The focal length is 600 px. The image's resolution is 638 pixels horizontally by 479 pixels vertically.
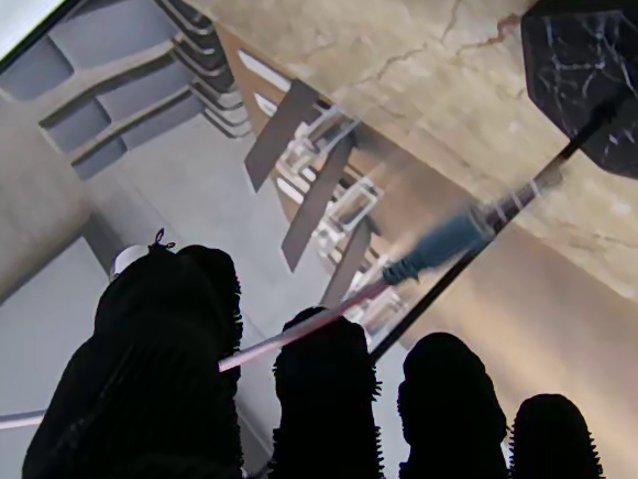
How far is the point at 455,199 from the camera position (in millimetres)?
549

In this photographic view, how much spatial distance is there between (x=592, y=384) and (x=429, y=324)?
13.5 cm

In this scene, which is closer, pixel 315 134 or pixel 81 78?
pixel 315 134

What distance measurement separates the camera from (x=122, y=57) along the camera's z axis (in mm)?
881

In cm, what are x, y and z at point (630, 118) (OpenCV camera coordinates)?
(11.9, -4.6, 23.0)

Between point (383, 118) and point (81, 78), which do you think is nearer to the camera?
point (383, 118)

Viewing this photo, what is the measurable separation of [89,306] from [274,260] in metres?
0.23

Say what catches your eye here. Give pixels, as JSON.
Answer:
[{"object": "teal jack plug", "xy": [437, 241]}, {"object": "cable", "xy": [260, 350]}]

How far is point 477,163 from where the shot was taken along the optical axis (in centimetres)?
43.9

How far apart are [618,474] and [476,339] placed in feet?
0.46

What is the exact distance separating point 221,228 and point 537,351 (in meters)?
0.35

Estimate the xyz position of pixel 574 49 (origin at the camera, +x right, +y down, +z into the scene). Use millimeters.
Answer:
(95, -71, 226)

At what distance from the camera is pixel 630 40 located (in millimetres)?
204

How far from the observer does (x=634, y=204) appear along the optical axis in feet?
1.01

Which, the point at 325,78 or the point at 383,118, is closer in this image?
the point at 383,118

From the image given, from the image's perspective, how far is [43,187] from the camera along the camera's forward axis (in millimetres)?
825

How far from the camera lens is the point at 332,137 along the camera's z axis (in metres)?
0.66

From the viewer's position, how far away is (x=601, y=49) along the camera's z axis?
214 mm
